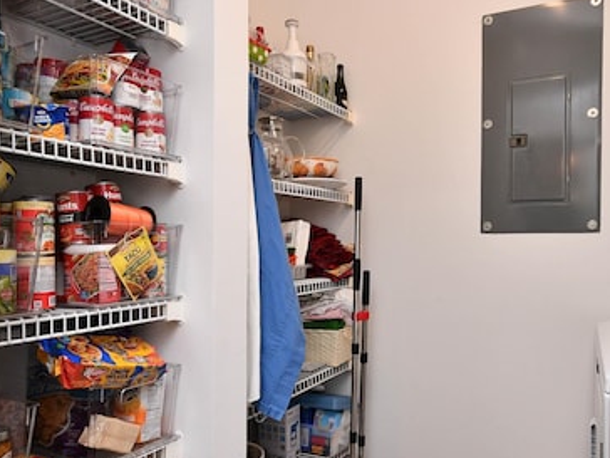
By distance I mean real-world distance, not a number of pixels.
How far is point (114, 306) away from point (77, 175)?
1.56ft

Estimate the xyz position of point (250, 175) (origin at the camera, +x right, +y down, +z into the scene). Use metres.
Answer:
(-0.14, -0.15, 1.40)

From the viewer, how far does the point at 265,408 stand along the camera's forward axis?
4.80 ft

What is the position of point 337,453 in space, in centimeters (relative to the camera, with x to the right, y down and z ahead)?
(14, 93, 197)

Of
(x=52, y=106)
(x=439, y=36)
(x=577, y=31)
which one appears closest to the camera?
(x=52, y=106)

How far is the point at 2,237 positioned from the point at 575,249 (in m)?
1.69

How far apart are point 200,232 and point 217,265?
0.31ft

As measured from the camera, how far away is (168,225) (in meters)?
1.30

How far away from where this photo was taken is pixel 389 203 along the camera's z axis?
81.3 inches

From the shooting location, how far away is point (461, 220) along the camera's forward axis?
1885 millimetres

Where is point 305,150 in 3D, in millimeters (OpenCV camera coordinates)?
(19, -368, 2295)

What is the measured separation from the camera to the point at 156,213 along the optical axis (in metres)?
1.35

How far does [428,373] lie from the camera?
195cm

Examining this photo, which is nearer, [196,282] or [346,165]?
[196,282]

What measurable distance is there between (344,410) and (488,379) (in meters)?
0.62

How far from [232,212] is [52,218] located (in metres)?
0.38

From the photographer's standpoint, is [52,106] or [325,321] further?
[325,321]

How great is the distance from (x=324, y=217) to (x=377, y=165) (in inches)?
13.7

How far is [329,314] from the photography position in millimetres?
1925

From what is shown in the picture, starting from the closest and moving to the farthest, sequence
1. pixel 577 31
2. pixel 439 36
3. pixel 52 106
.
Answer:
pixel 52 106 < pixel 577 31 < pixel 439 36

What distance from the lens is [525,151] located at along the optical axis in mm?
1744

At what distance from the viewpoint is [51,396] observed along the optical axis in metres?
1.20

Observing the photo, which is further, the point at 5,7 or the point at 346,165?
the point at 346,165
